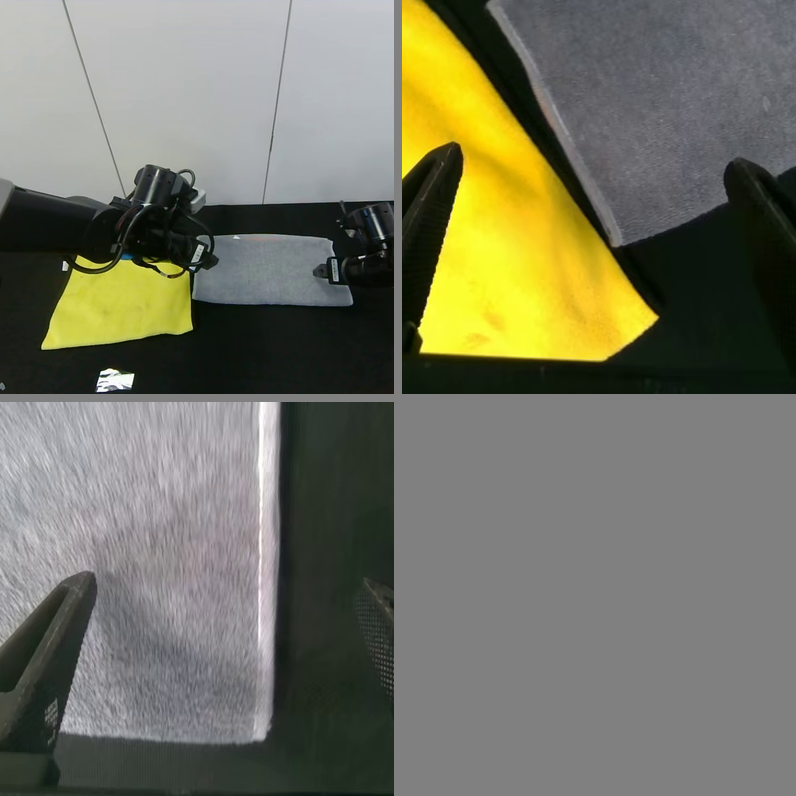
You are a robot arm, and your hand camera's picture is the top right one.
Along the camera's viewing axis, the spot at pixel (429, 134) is 20.7 cm out.
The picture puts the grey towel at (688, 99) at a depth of 20.4 cm.
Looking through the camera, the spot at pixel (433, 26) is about 20.6 cm away.
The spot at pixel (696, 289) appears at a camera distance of 22.9 cm.
